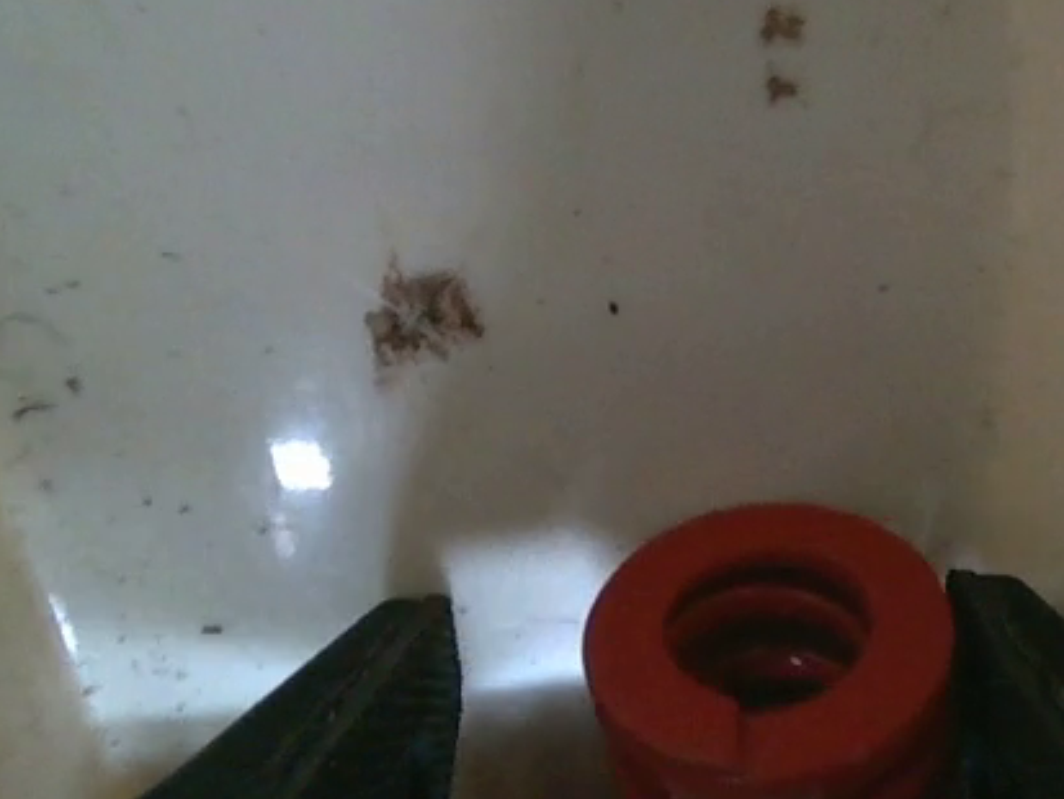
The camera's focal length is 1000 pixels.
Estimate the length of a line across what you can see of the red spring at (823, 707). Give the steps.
True size ≈ 2.8 cm
Opposite edges: (596, 707), (949, 707)
Apparent size = 949 − 596 = 353 px
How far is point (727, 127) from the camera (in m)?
0.08
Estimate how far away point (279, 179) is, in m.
0.08
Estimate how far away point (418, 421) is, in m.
0.09
